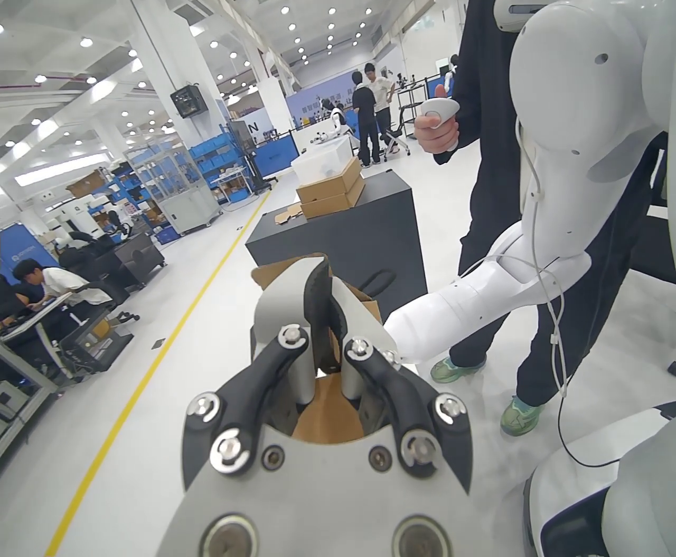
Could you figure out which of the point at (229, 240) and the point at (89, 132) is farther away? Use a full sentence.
Of the two, the point at (229, 240) and the point at (89, 132), the farther is the point at (89, 132).
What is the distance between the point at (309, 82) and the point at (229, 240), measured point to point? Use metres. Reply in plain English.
Straight-line distance, the point at (309, 82) to the point at (229, 240): 5.18 metres.
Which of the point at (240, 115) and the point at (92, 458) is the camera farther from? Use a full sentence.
Of the point at (240, 115) and the point at (92, 458), the more remote from the camera is the point at (240, 115).
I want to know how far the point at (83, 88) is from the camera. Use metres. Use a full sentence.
The z-distance from the camera to the point at (83, 88) is 4.57 metres.
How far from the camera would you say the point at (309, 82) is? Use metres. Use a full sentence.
The distance from the camera to the point at (309, 82) is 6.38 metres.
